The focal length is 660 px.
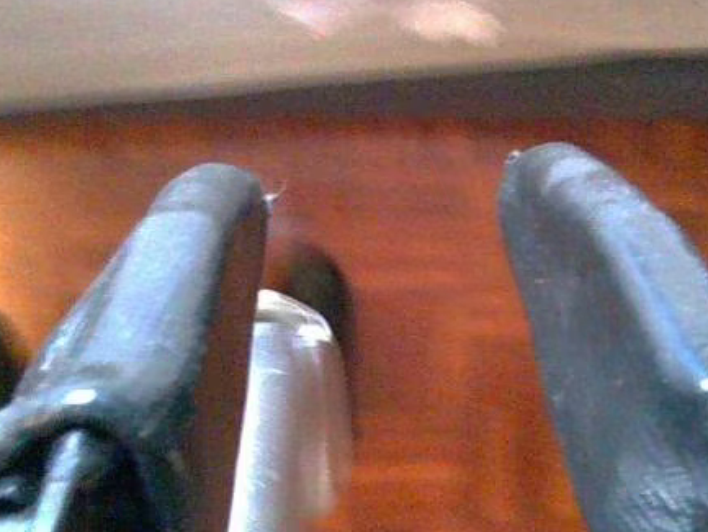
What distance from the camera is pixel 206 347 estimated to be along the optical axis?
61 mm

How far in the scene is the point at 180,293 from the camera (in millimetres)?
62

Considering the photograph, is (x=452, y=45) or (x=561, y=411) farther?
(x=452, y=45)

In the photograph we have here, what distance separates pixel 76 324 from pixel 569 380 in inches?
2.03

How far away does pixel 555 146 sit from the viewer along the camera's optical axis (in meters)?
0.090

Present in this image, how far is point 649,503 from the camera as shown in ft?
0.195

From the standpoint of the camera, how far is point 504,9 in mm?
343

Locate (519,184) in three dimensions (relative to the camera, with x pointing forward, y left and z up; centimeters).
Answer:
(9.0, -2.3, 1.1)

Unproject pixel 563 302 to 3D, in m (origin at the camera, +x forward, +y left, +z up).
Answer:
(0.074, -0.024, -0.004)

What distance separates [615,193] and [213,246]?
0.147ft

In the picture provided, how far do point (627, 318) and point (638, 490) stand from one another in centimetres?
1.6

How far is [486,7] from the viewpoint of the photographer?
341 millimetres

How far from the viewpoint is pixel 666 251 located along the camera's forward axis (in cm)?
6.4

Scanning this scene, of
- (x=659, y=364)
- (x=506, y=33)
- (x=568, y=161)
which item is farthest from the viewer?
(x=506, y=33)

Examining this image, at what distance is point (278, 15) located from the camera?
0.336 metres

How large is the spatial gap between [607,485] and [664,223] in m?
0.028

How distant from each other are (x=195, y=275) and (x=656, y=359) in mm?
44

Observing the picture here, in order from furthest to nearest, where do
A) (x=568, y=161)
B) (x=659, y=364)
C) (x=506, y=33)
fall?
(x=506, y=33) → (x=568, y=161) → (x=659, y=364)

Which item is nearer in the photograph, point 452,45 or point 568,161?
point 568,161

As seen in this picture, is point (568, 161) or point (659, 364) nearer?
point (659, 364)

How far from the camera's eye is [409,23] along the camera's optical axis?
1.156 feet

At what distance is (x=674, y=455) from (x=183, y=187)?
6.0 cm

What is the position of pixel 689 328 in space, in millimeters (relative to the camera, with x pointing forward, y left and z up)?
(57, -30, -6)
